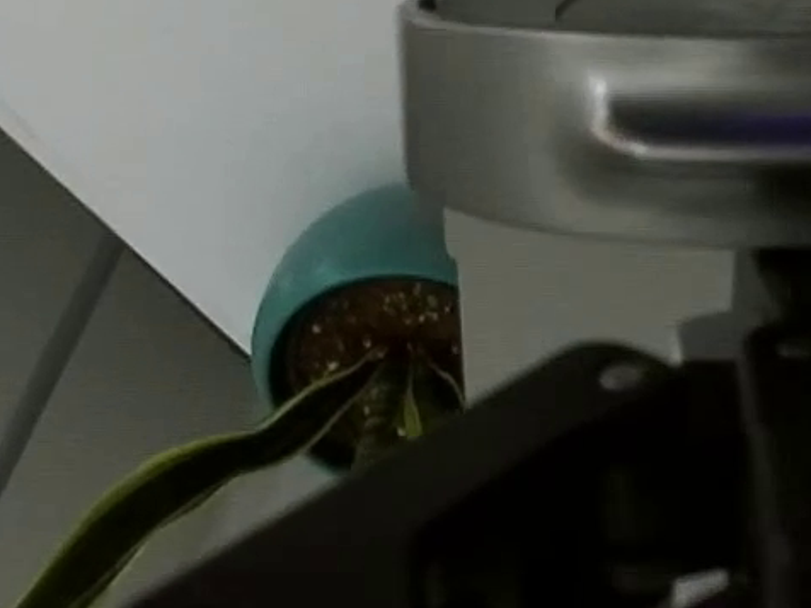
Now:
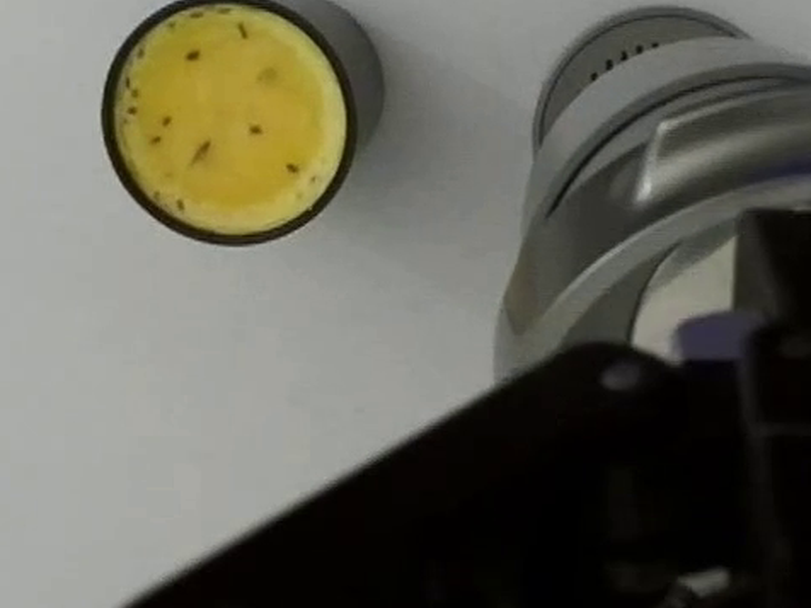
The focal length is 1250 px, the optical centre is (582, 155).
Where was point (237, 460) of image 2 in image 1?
out of view
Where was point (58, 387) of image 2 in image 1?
out of view
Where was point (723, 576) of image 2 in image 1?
on the gripper
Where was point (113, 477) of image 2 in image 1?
out of view
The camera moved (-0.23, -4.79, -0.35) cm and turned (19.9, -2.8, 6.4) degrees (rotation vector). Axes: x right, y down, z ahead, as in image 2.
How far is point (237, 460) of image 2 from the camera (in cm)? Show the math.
In image 1: out of view, so can't triangulate
Depth by eye: about 57.8 cm
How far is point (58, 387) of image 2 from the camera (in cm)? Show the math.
In image 1: out of view, so can't triangulate
Depth by eye: about 57.1 cm
